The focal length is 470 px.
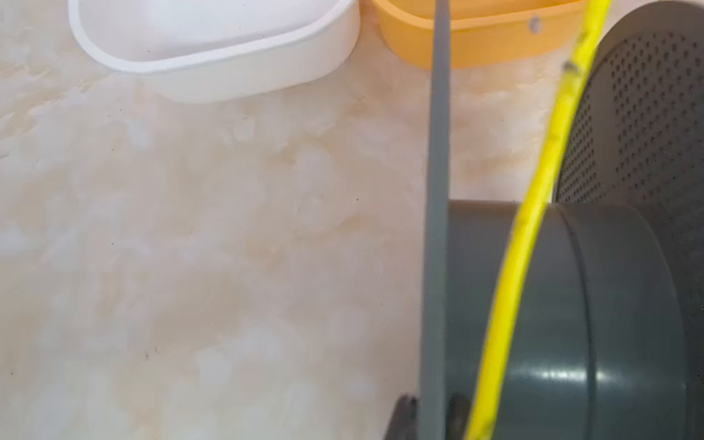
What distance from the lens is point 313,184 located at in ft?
0.992

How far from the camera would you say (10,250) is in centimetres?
31.7

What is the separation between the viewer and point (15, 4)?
1.187 ft

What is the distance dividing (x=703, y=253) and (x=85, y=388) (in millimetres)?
301

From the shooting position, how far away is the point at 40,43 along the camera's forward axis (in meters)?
0.351

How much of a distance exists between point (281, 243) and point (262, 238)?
0.039 ft

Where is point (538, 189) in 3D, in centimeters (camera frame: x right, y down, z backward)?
(3.6, -0.5, -8.7)

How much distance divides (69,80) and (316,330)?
0.229 metres

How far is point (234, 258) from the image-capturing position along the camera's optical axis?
29.8cm

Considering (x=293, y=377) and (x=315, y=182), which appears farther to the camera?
(x=315, y=182)

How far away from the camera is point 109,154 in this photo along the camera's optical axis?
324mm

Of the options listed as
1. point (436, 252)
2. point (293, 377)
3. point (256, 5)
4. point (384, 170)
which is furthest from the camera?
point (256, 5)

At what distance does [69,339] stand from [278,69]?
18.0cm

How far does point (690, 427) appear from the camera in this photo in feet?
0.323

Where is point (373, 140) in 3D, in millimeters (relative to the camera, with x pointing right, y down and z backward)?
(15, -49, -304)

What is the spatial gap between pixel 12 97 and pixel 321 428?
11.07 inches

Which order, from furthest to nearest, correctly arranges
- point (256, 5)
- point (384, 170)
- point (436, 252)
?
point (256, 5), point (384, 170), point (436, 252)

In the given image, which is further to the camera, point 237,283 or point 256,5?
point 256,5

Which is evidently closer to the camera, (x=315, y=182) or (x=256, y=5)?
(x=315, y=182)

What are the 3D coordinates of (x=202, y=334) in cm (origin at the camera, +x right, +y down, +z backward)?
(-7.9, 5.7, -29.0)

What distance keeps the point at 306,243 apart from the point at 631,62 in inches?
8.28

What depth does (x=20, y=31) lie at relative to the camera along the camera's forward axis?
1.165 ft

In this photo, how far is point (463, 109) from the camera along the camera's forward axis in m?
0.301
